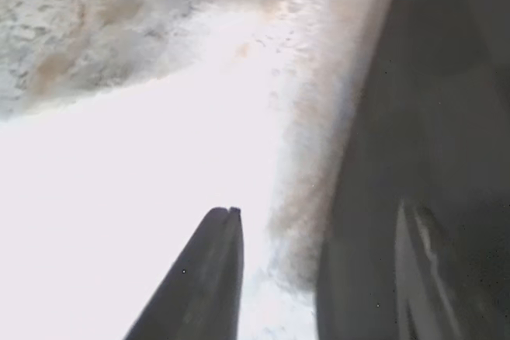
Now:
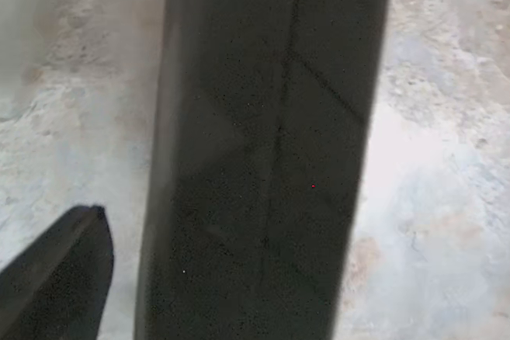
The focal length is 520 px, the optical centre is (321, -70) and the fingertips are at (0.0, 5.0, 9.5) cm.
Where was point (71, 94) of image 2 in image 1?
[268, 72]
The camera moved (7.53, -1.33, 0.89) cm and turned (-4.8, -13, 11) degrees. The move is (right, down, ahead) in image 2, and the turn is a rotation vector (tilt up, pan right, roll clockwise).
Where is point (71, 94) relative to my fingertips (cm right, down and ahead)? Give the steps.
Match in image 1: (268, 72)
Lens distortion: small
Corrected for the turn = (268, 72) rotated by (4.8, 13, -11) degrees = (409, 23)
Disparity in x = 409 - 71 = 338 px
Pixels from centre = 409 - 321 = 88 px
Depth = (focal length * move right - pixels from centre * move ahead) / disparity = (520 * 7.53 - 88 * 0.89) / 338 = (3915.6 - 78.32) / 338 = 3837.28 / 338 = 11.4 cm
Right of the camera ≈ -5.5 cm
Down from the camera ≈ 3.3 cm
Offset = (right, down, depth) - fingertips = (-5.5, 3.3, 11.4) - (0.0, 5.0, 9.5) = (-5.5, -1.7, 1.9) cm
Would the fingertips close on that exact spot? no
